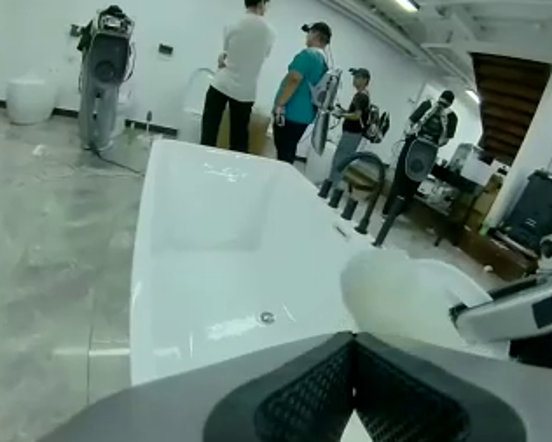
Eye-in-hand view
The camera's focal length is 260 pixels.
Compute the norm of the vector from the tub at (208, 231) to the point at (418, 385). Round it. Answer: 135 cm
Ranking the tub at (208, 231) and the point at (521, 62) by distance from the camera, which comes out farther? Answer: The point at (521, 62)
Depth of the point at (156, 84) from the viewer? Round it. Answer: 302 cm
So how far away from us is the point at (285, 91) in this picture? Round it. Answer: 224 cm
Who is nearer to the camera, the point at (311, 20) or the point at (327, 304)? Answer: The point at (327, 304)
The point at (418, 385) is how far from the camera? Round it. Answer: 6 cm
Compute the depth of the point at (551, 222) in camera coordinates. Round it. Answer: 184 cm
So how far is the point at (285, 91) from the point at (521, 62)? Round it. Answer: 327 cm
